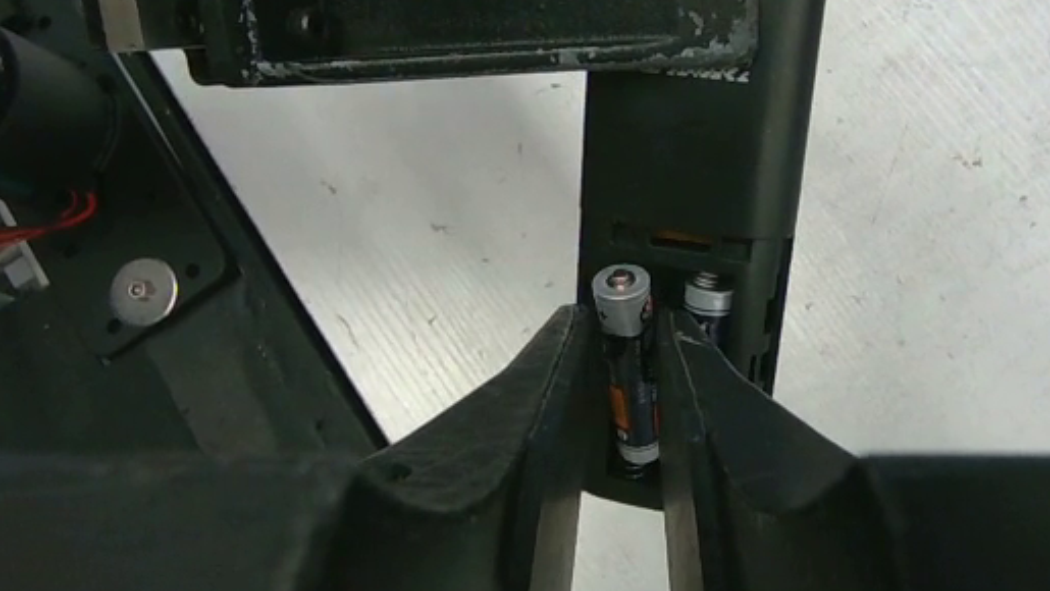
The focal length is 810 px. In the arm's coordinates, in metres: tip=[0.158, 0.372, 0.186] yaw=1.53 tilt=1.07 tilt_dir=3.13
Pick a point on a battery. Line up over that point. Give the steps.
Battery: pixel (624, 292)
Going straight down, the gripper lands at: (620, 328)
Gap right in the picture ≈ 0.002 m
Gap up in the picture ≈ 0.006 m
Picture right, in the arm's axes = (cos(yaw), sin(yaw)) = (cos(1.53), sin(1.53)) = (0.041, 0.999)
Picture up, in the arm's axes = (-sin(yaw), cos(yaw)) = (-0.999, 0.041)
Move = gap right × picture right + gap up × picture up = 0.002 × (0.041, 0.999) + 0.006 × (-0.999, 0.041) = (-0.006, 0.002) m
Target = tip + move = (0.158, 0.372) + (-0.006, 0.002) = (0.152, 0.374) m
Length of the move = √((-0.006)² + 0.002²) = 0.006 m
Lined up already (within 0.02 m)? 0.006 < 0.02, so yes
